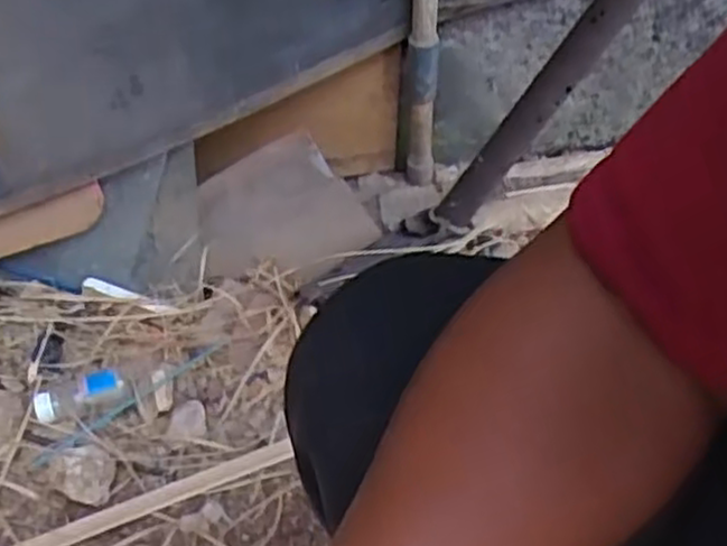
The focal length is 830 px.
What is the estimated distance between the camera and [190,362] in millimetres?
901

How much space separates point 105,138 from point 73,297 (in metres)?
0.19

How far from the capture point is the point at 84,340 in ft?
2.96

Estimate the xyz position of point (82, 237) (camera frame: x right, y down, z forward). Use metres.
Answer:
(-0.320, -0.041, 0.916)

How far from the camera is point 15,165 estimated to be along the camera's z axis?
0.84 metres

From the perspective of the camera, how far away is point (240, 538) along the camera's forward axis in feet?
2.59

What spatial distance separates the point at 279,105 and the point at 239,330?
260 millimetres

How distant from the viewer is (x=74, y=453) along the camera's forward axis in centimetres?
80.3

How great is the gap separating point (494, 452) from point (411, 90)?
765mm

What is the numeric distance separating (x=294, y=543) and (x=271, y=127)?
45.6cm

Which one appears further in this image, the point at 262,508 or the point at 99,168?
the point at 99,168

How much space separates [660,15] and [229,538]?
832 millimetres

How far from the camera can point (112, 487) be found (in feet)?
2.61

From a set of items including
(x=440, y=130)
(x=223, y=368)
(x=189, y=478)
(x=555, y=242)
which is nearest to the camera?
(x=555, y=242)

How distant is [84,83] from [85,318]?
0.27 metres

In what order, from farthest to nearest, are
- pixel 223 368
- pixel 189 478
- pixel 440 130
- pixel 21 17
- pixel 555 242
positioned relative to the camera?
pixel 440 130 > pixel 223 368 > pixel 189 478 > pixel 21 17 > pixel 555 242

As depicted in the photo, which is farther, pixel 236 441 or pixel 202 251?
pixel 202 251

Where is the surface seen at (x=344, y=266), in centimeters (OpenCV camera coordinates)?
(-2.3, -0.8, 96.2)

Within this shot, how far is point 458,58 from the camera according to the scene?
41.34 inches

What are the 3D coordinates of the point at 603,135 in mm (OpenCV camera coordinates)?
(325, -189, 1163)

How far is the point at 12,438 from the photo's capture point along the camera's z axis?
0.81 meters

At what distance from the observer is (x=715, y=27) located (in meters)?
1.11

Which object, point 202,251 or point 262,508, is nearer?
point 262,508
